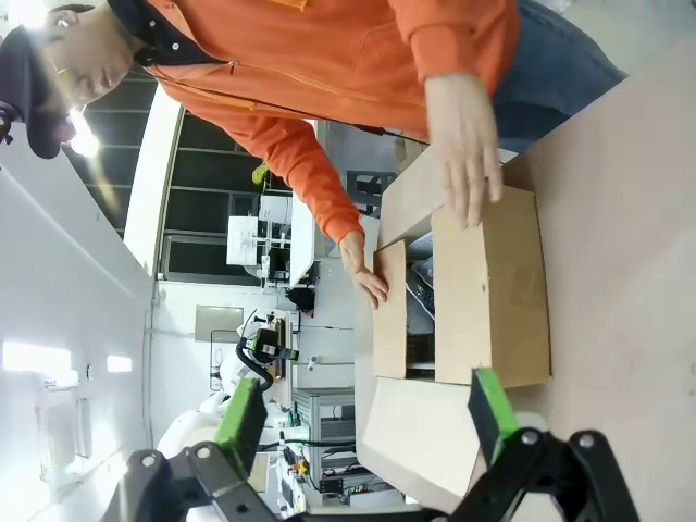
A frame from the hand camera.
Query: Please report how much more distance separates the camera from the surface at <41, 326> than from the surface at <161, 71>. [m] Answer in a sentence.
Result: The front-to-back separation from the surface at <161, 71> back to the surface at <41, 326> is 1.6 m.
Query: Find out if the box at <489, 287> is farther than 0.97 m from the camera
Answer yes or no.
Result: no
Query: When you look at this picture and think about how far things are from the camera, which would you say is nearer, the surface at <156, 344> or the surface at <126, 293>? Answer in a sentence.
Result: Looking at the surface at <156, 344> and the surface at <126, 293>, the camera sits closer to the surface at <126, 293>.
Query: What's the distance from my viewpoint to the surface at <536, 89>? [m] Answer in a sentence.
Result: The image puts the surface at <536, 89> at a depth of 0.6 m.
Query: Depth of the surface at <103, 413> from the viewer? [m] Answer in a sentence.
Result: The distance from the camera to the surface at <103, 413> is 3.0 m.
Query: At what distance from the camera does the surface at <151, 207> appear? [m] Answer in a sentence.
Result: From where the picture was taken, the surface at <151, 207> is about 4.7 m away.
